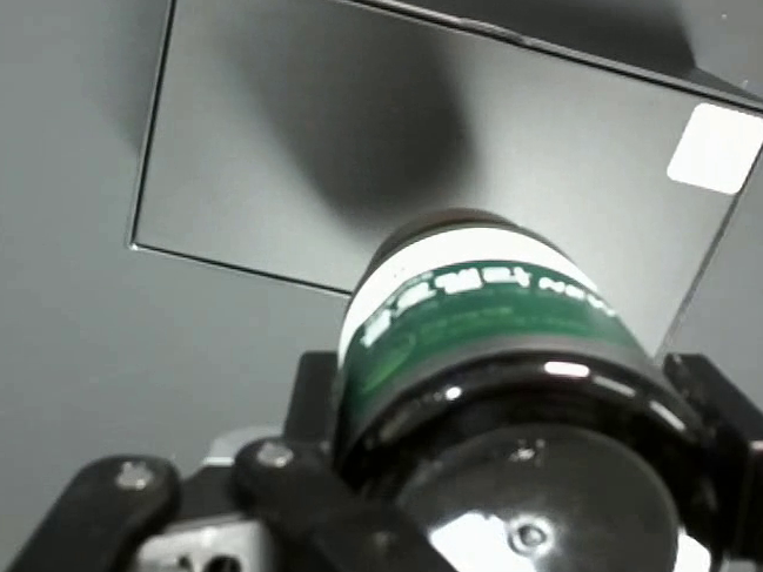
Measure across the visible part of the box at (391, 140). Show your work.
True span ≈ 19.9 cm
Edges: (156, 90), (729, 214)
Apparent span = √((729 - 156)² + (214 - 90)²) = 586 px
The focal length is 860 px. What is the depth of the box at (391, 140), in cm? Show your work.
Distance from the camera = focal length · true span / apparent span = 860 · 19.9 / 586 = 29.2 cm
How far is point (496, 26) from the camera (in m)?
0.28
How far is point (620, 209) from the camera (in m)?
0.30
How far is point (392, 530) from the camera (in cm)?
9.7
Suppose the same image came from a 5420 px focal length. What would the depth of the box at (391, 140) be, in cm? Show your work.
Distance from the camera = focal length · true span / apparent span = 5420 · 19.9 / 586 = 184.1 cm
